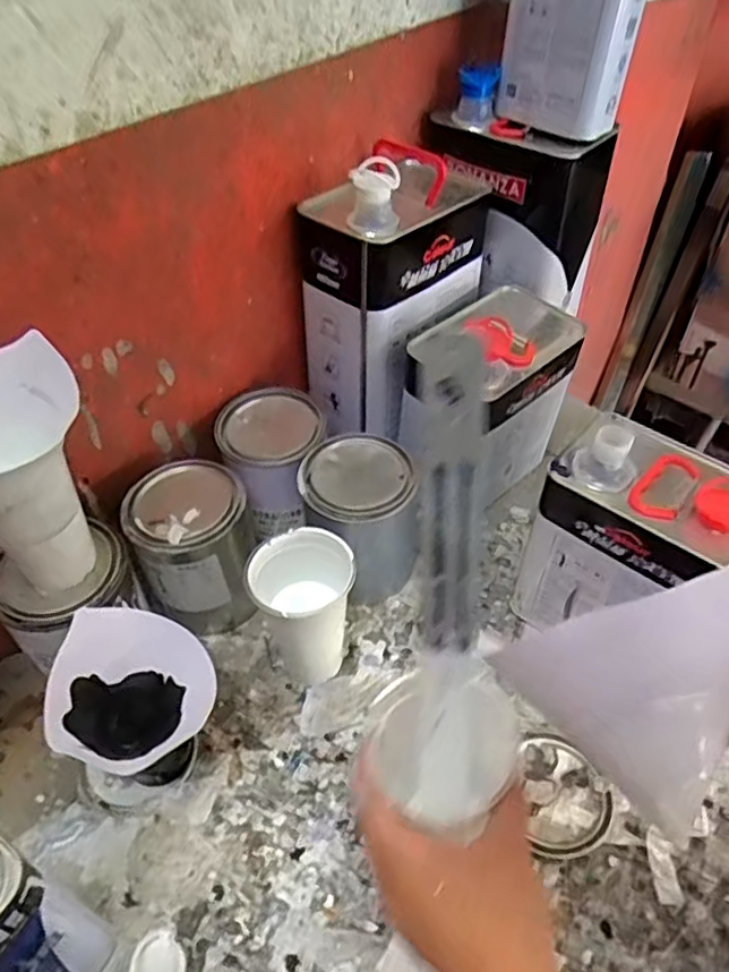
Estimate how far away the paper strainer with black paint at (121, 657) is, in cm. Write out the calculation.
Edge pixels: (45, 692), (216, 692)
Physical size ≈ 12.9 cm
Size in the image = 216 − 45 = 171 px
Focal length ≈ 700 px
Depth = focal length × physical size ÷ size in the image = 700 × 12.9 ÷ 171 = 52.8 cm
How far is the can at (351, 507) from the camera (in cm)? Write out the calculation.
Edge pixels: (359, 433), (359, 605)
Physical size ≈ 16.5 cm
Size in the image = 605 − 433 = 172 px
Depth = focal length × physical size ÷ size in the image = 700 × 16.5 ÷ 172 = 67.2 cm
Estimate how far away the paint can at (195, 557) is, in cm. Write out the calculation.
Edge pixels: (196, 459), (196, 635)
Physical size ≈ 16.2 cm
Size in the image = 635 − 459 = 176 px
Depth = focal length × physical size ÷ size in the image = 700 × 16.2 ÷ 176 = 64.4 cm
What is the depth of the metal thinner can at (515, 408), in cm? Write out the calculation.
Edge pixels: (554, 307), (486, 504)
Physical size ≈ 21.7 cm
Size in the image = √((554 − 486)² + (504 − 307)²) = 208 px
Depth = focal length × physical size ÷ size in the image = 700 × 21.7 ÷ 208 = 73.0 cm
